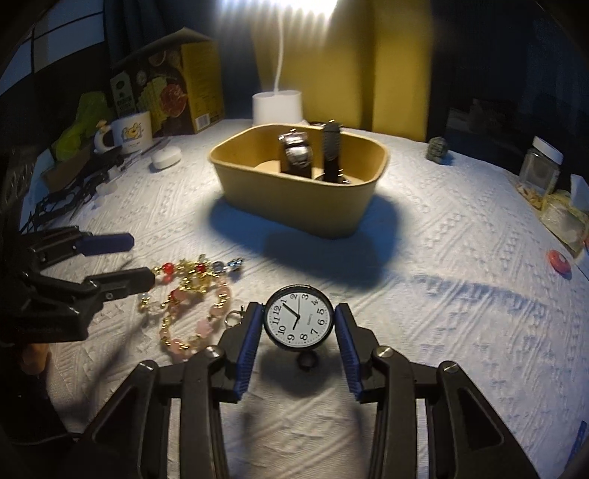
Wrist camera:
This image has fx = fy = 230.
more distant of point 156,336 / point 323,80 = Point 323,80
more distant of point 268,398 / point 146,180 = Point 146,180
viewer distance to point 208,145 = 0.37 meters
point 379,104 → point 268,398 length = 0.46 meters
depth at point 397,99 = 0.33 meters
